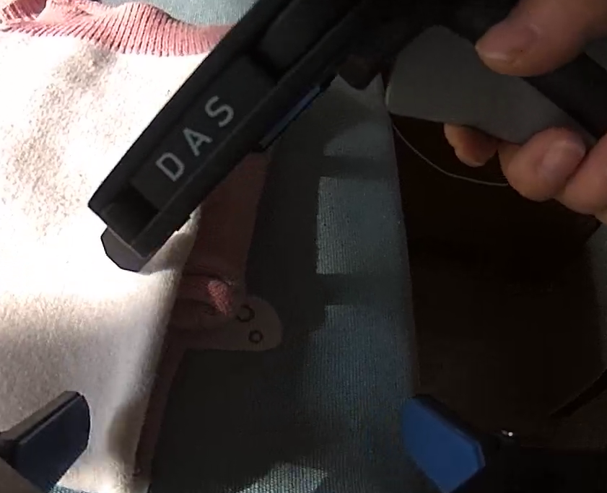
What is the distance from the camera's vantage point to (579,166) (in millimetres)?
134

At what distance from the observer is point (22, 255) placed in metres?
0.171

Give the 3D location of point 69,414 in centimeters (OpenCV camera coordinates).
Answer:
(-5.5, 4.0, 11.5)

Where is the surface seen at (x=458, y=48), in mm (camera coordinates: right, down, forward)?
(40, -50, 125)

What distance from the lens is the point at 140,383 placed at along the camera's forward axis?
0.158 metres

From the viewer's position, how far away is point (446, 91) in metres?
0.133

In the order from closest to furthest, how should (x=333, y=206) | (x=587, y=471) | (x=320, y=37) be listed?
1. (x=587, y=471)
2. (x=320, y=37)
3. (x=333, y=206)

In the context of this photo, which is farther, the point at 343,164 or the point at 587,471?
the point at 343,164

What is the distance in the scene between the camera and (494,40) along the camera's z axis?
0.357 feet

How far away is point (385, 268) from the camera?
0.229m

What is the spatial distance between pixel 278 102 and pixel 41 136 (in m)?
0.136

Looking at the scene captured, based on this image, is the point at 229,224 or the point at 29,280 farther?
the point at 229,224

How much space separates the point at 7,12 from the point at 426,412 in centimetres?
29.5

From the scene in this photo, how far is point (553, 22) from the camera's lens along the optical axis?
0.336 feet

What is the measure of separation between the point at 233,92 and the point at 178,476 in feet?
0.385

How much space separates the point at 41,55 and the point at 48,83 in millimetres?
23

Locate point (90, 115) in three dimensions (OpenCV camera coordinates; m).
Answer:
(-0.090, -0.057, 0.215)

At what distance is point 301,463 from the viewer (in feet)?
0.556

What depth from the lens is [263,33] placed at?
0.349 ft

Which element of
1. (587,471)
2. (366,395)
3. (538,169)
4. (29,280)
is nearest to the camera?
(587,471)

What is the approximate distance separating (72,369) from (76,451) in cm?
4.2

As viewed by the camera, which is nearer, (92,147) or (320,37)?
(320,37)

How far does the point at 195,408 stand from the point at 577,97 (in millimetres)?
150
